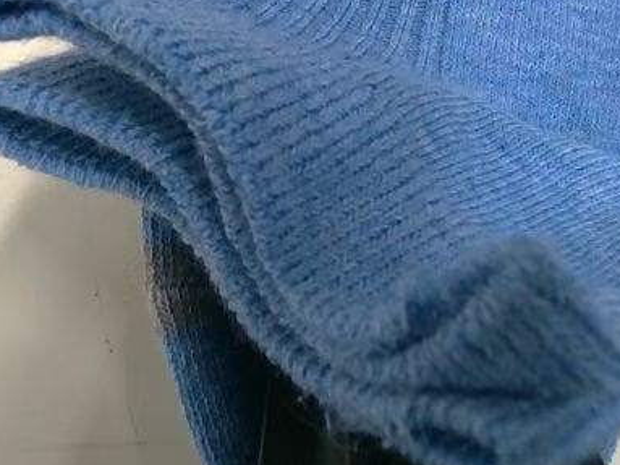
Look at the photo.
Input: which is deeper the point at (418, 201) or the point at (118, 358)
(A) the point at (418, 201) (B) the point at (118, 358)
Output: B
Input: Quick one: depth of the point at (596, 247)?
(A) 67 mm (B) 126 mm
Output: A
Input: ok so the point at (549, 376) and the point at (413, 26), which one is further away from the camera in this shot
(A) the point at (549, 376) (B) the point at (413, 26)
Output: B
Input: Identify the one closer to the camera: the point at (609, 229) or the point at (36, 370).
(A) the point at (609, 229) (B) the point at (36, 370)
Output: A
